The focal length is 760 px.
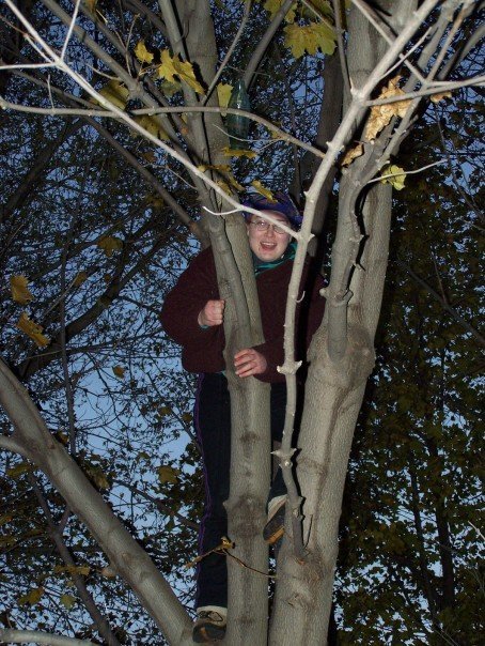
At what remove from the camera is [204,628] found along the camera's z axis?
8.45 ft

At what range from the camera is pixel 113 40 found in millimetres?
2668

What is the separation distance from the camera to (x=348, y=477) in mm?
9289

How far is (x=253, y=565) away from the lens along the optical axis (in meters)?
2.54

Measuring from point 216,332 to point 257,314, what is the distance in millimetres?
391

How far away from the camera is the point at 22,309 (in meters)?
7.64

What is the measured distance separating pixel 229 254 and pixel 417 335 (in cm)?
778

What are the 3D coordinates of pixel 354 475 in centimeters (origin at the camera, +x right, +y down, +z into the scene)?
(139, 189, 941)

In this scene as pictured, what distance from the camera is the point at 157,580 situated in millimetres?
2609

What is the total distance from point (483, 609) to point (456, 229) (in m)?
4.60

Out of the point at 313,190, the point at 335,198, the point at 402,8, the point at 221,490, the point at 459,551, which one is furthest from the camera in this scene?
the point at 459,551

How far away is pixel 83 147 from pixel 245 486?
19.4 feet

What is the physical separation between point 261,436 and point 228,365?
0.89ft

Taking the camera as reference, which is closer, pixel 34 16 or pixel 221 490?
pixel 221 490

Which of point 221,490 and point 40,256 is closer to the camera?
point 221,490

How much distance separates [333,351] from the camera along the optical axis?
220cm

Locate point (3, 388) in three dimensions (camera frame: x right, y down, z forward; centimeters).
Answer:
(-85, 23, 270)

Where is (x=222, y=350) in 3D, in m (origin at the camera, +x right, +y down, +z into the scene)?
(-0.08, 0.11, 2.96)

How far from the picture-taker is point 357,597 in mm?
8977

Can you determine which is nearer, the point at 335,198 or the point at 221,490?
the point at 221,490

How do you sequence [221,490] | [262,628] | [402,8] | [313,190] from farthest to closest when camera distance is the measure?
[221,490] → [262,628] → [402,8] → [313,190]

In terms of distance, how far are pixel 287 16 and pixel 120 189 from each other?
181 inches

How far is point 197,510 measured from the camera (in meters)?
8.99
